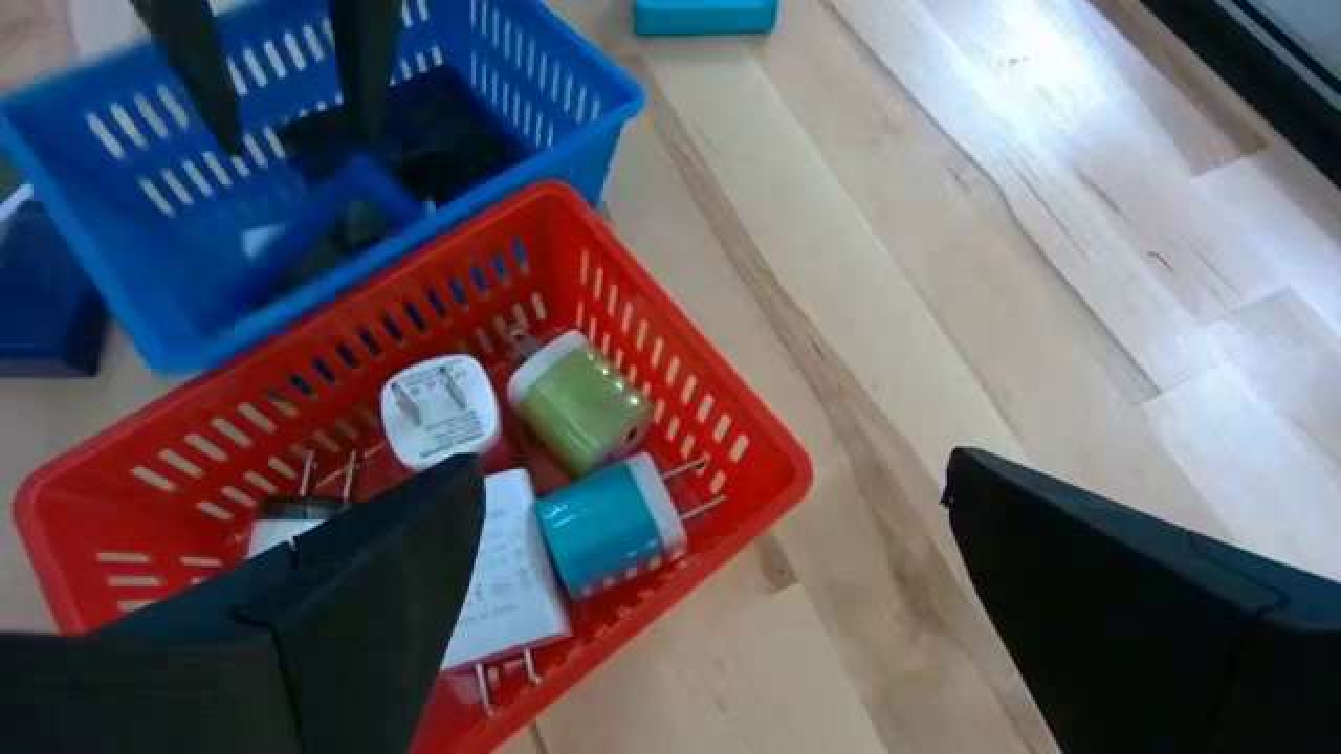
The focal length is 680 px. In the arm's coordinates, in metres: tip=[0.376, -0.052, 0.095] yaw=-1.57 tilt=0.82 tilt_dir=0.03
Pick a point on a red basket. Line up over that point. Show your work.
Red basket: at (692, 428)
Spot straight below the gripper: (723, 554)
Gap right in the image ≈ -0.007 m
Gap up in the image ≈ 0.042 m
Image right, in the arm's axes = (cos(yaw), sin(yaw)) = (cos(-1.57), sin(-1.57)) = (0.001, -1.000)
Image up, in the arm's axes = (-sin(yaw), cos(yaw)) = (1.000, 0.001)
Move = gap right × image right + gap up × image up = -0.007 × (0.001, -1.000) + 0.042 × (1.000, 0.001) = (0.042, 0.007) m
Goal = tip + move = (0.376, -0.052) + (0.042, 0.007) = (0.418, -0.045) m
Length of the move = √(0.042² + 0.007²) = 0.043 m
Already lined up (within 0.02 m)? 0.043 ≥ 0.02, so no
